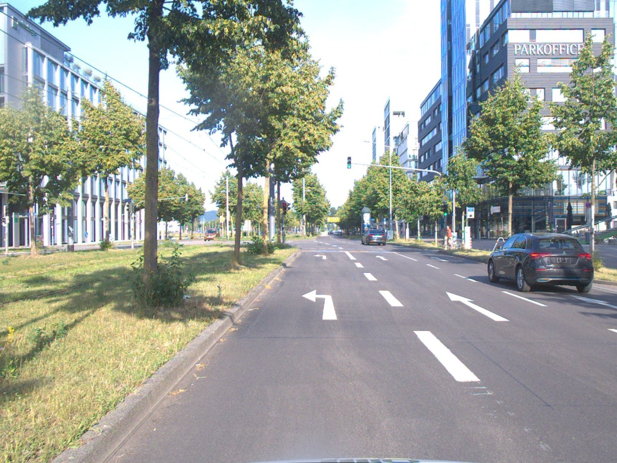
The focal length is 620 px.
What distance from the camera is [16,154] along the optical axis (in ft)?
99.0

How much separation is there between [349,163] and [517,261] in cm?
2834

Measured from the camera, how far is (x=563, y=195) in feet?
239

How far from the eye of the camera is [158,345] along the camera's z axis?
7.35 meters

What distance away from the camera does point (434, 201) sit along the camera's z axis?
160ft

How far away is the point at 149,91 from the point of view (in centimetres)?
1041

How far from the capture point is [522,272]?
15.7 m

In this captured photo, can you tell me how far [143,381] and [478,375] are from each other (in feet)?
11.0

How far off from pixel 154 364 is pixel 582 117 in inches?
752

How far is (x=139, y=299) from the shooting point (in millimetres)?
11978

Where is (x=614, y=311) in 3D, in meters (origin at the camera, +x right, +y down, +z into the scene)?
(5.95, 1.48, 11.87)

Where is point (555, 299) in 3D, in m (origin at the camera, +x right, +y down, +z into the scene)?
(5.50, 1.45, 13.65)

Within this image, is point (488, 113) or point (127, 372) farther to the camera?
point (488, 113)

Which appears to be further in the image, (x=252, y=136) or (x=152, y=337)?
(x=252, y=136)

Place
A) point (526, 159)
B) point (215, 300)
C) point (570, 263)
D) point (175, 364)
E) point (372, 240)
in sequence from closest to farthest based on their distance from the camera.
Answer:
point (175, 364)
point (215, 300)
point (570, 263)
point (526, 159)
point (372, 240)

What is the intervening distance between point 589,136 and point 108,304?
16.1 meters

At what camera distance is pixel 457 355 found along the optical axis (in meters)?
7.52

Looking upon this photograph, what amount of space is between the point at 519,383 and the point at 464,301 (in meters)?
7.00

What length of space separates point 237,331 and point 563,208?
72.1m

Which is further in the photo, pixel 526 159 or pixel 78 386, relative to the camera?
pixel 526 159

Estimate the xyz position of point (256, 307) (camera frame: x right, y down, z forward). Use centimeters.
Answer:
(-97, 137, 1179)

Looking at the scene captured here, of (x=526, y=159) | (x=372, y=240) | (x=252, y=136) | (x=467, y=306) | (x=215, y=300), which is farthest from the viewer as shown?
(x=372, y=240)

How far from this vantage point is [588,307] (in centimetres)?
1233
